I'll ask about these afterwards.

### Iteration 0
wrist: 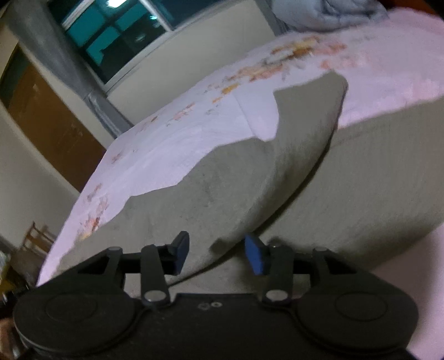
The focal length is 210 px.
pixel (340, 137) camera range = 0.21m.

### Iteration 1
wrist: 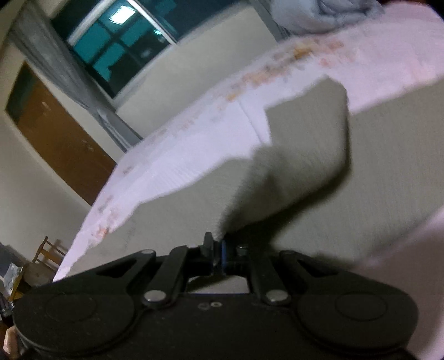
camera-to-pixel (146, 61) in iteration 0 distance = 1.44m.
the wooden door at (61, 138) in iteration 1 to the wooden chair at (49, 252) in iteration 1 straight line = 1.26m.
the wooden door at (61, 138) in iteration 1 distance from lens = 1.78m.
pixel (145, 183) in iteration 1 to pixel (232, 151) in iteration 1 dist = 0.32m.
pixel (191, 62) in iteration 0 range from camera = 1.47m.
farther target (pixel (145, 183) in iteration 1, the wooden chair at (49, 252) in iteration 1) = The wooden chair at (49, 252) in iteration 1.
